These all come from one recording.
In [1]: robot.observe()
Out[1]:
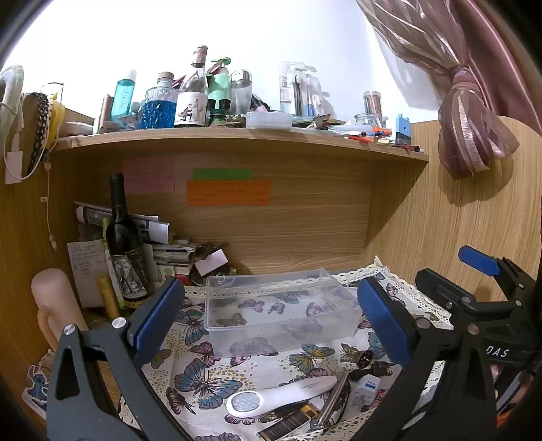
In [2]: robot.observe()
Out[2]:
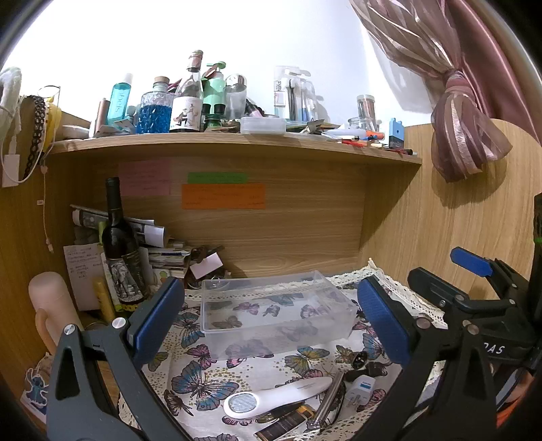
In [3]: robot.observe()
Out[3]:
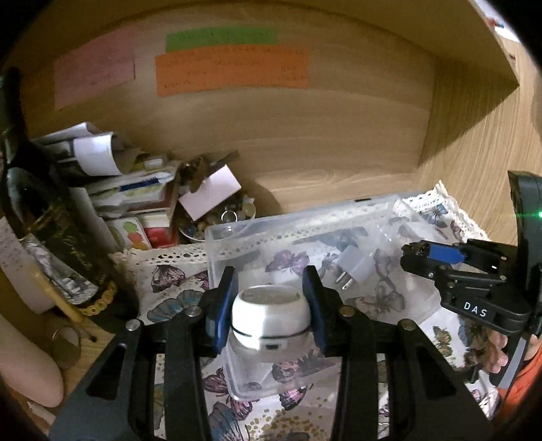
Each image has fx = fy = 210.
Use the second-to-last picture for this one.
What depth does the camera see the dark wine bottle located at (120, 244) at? about 285 mm
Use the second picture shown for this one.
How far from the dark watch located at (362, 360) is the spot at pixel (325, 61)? about 774 mm
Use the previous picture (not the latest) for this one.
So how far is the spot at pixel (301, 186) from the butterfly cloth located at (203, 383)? about 497 mm
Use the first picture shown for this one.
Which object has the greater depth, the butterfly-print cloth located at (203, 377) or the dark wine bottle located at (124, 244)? the dark wine bottle
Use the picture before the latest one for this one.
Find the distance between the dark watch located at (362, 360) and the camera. about 268 mm
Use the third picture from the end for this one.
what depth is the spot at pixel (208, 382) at about 224 mm
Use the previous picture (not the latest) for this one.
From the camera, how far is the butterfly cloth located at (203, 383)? about 223 mm
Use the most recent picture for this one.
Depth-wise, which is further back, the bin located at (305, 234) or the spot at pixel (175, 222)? the bin located at (305, 234)
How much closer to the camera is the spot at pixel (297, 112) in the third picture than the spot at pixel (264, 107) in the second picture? 219 mm
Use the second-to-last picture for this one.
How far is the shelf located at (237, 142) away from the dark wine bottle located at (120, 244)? about 259 mm
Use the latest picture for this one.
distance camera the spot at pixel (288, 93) about 258 mm
